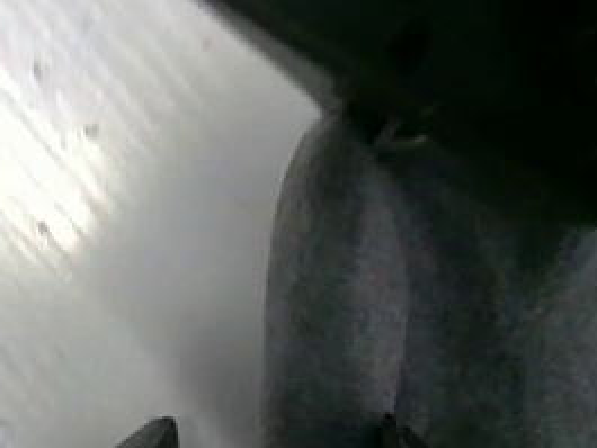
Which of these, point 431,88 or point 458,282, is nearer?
point 431,88

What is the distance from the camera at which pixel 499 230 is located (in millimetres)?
176

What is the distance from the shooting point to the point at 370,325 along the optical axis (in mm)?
157

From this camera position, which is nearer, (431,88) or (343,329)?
(431,88)

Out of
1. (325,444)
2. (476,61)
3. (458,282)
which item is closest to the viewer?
(476,61)

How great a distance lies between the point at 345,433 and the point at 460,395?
28 mm

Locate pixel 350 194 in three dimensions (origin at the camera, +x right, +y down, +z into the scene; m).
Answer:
(0.009, -0.005, 0.162)

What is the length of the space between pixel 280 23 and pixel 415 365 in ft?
0.319

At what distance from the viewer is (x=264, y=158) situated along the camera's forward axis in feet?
0.568

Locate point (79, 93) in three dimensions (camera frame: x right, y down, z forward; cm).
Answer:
(-4.0, -2.4, 16.7)

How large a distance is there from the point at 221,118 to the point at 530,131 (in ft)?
0.324

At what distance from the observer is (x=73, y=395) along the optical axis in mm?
153

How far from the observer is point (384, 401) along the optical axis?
158 millimetres

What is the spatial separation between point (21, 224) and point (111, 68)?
1.34 inches

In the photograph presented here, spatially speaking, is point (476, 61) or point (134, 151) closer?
point (476, 61)

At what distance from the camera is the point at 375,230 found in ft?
0.535

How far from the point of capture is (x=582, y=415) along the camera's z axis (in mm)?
171

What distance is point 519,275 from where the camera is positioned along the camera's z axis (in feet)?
0.576

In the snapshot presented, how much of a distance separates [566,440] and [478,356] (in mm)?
24

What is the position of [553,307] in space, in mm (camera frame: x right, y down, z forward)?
(51, 17, 176)

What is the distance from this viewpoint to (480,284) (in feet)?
0.569

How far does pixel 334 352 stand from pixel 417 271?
0.027m

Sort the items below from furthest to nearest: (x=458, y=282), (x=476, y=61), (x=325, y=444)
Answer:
(x=458, y=282) → (x=325, y=444) → (x=476, y=61)
